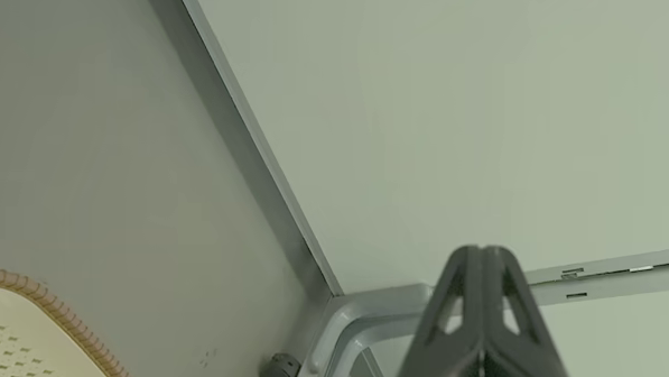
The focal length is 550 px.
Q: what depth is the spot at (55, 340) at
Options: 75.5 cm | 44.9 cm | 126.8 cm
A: 44.9 cm
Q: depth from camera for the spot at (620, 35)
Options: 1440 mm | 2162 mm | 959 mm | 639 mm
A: 639 mm
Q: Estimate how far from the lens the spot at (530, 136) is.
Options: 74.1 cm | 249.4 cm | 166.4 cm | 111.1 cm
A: 74.1 cm
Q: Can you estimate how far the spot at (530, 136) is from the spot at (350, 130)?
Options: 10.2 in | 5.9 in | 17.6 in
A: 10.2 in
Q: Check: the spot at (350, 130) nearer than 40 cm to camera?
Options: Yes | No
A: No
